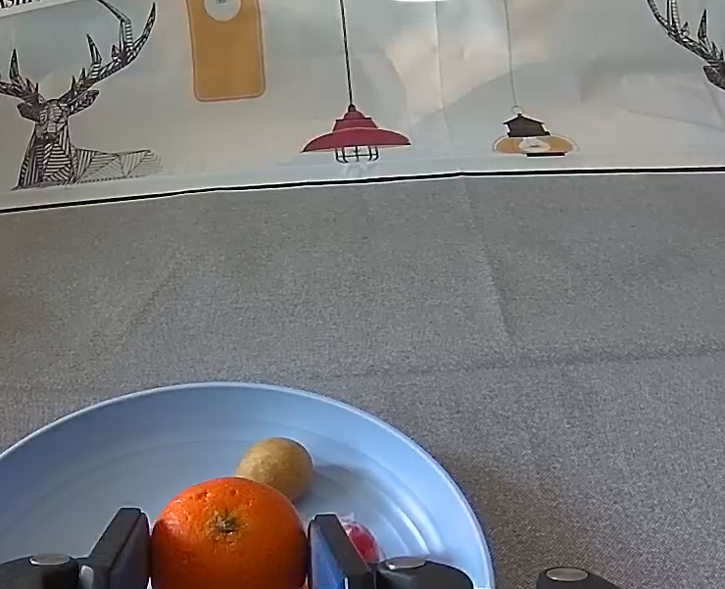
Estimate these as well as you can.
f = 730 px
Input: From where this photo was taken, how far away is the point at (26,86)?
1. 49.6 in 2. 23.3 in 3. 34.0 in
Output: 2
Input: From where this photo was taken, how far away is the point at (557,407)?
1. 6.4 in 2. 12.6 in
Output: 2
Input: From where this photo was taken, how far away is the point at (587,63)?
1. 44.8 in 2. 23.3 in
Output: 2
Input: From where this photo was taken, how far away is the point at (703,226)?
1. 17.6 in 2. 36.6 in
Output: 1
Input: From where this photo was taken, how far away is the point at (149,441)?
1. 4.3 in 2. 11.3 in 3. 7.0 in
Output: 2
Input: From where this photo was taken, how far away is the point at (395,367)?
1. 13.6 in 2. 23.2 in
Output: 1
